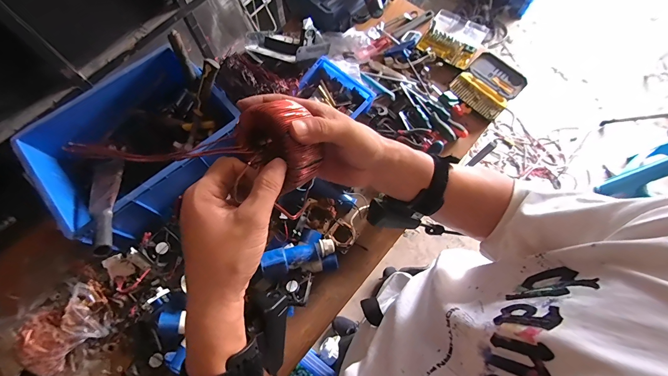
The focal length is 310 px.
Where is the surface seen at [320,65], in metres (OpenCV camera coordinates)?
(-0.043, -0.387, 0.975)

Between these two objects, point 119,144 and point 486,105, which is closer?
point 119,144

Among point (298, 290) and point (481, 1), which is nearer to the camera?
point (298, 290)

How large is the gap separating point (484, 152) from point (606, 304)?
1.580 ft

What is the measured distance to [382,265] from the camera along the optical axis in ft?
5.138

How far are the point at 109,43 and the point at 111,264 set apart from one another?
2.012ft

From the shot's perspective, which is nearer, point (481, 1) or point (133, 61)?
point (133, 61)

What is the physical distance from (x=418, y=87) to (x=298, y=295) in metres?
0.778

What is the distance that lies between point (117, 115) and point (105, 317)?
55.8 cm

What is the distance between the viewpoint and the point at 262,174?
241 mm

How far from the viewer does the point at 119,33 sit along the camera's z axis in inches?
34.48

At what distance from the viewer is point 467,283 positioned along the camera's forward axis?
0.419m

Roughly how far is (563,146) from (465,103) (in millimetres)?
1535

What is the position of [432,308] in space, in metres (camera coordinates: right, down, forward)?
(0.122, 0.149, 0.382)

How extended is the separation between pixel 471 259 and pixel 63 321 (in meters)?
0.912

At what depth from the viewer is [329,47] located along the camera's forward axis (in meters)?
1.066

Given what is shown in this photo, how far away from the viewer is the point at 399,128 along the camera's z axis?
3.304ft

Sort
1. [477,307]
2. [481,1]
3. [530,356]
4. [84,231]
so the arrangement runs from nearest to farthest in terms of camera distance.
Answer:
[530,356] < [477,307] < [84,231] < [481,1]

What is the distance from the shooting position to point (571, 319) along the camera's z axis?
0.225m

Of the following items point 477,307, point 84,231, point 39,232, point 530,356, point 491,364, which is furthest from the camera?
point 39,232

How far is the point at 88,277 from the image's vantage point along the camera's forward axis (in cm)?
79.3

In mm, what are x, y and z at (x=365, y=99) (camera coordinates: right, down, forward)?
(98, -277, 962)

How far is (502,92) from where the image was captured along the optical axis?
1.065 metres
